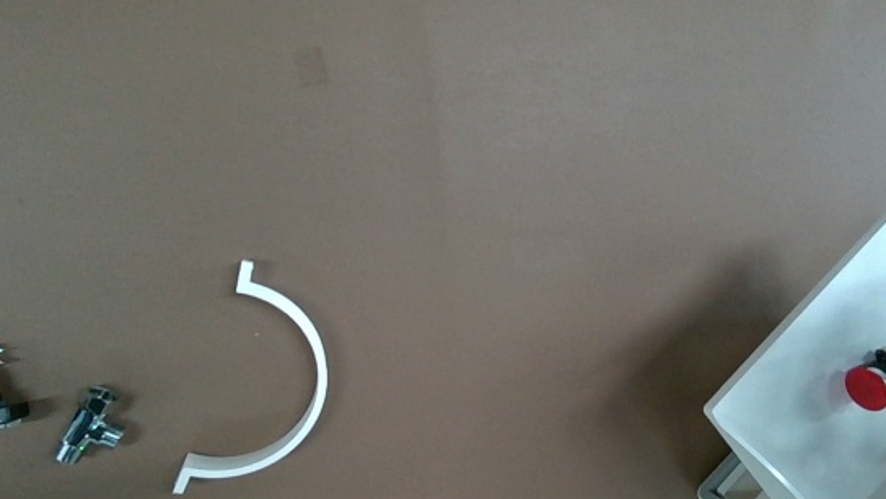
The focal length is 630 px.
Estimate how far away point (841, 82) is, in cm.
67.8
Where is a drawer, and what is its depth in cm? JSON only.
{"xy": [790, 442], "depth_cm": 52.1}
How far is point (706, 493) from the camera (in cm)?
66.8
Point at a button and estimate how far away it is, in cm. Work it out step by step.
Location: (877, 384)
Edge pixels: (858, 405), (876, 370)
Size in pixels = sqrt((876 - 858)^2 + (405 - 370)^2) = 39 px
Real size: about 3.3 cm
Depth = focal length * real size / size in pixels = 630 * 3.3 / 39 = 53.3 cm
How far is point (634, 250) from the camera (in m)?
0.625
